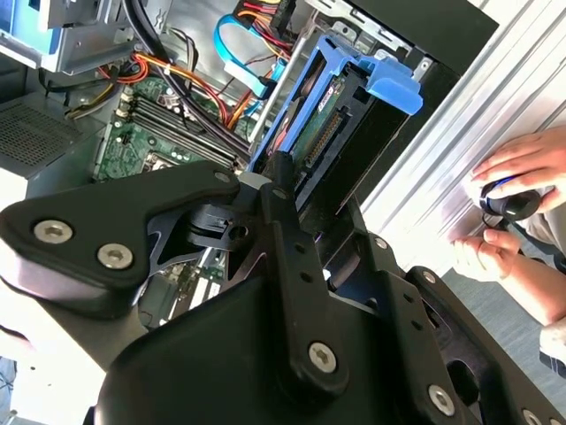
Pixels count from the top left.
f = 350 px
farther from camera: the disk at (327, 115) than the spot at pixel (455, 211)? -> No.
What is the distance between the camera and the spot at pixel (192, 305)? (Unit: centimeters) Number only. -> 47.1
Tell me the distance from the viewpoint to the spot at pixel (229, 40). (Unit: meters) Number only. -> 0.383
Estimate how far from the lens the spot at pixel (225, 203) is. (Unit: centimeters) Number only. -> 11.3
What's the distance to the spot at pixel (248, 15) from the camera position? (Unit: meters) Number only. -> 0.240
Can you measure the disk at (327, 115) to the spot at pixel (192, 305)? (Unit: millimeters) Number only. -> 401
